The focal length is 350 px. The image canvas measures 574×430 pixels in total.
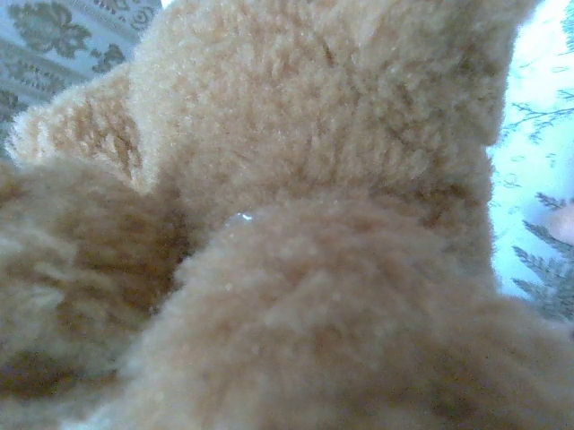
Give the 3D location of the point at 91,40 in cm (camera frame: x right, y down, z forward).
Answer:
(-22.1, -19.5, 38.8)

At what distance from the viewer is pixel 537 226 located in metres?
0.23

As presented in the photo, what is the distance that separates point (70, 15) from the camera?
1.176 ft

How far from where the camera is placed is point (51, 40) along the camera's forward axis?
1.233 feet

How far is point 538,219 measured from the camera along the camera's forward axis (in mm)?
226

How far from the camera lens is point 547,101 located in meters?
0.23

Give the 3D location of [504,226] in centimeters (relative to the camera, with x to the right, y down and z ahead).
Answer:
(14.6, 0.8, 23.6)

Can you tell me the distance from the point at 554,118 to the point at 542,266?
0.10 meters

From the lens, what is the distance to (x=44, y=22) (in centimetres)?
35.8

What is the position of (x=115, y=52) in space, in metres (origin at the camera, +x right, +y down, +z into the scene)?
(-0.206, -0.191, 0.408)

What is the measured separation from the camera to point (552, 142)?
22.8cm

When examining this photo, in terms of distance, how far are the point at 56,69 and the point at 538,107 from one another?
1.591 ft

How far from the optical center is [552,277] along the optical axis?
0.712 ft

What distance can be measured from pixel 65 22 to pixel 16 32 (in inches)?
1.97

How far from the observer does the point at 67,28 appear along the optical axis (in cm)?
36.9
